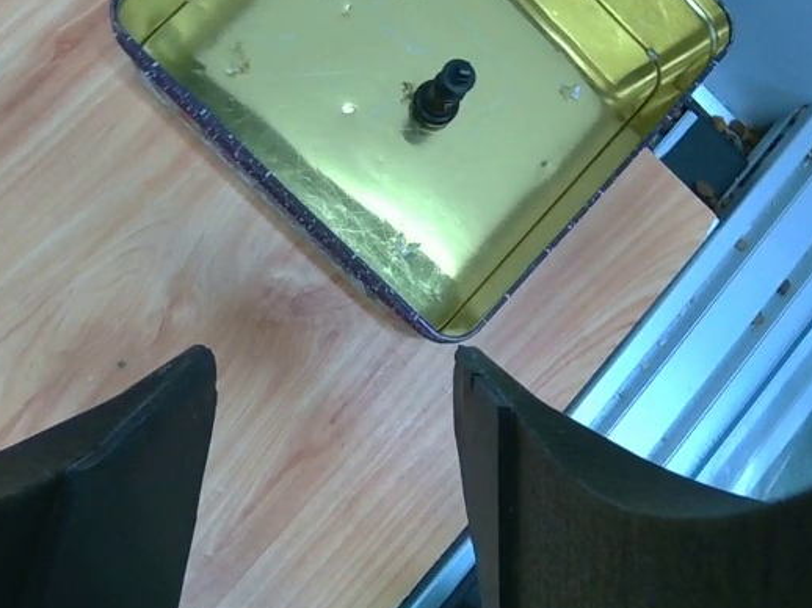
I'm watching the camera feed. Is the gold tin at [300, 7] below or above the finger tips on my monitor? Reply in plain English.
In the image, the gold tin at [300, 7] is above the finger tips.
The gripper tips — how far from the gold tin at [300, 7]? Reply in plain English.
Estimated at 0.189m.
